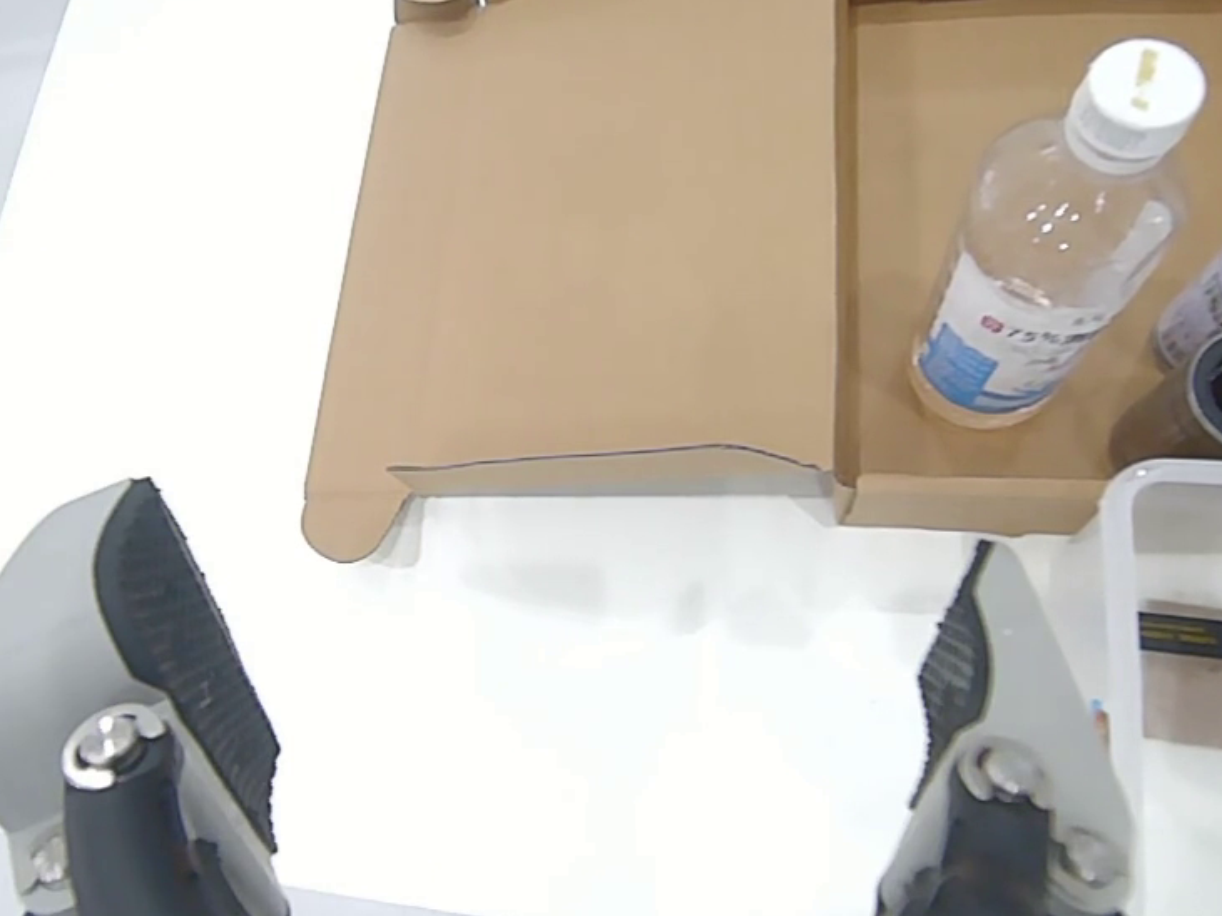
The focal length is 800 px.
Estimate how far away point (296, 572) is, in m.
0.423
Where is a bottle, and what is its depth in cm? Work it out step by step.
Pixel: (1057, 248)
Edge pixels: (971, 194), (1154, 271)
Size in pixels = √((1154 − 971)² + (271 − 194)²) = 199 px
Actual size ≈ 6.3 cm
Distance from the camera = focal length × actual size / size in pixels = 800 × 6.3 / 199 = 25.3 cm
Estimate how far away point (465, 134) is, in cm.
45.0
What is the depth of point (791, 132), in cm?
35.8
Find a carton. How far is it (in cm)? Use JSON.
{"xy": [624, 178], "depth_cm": 39.5}
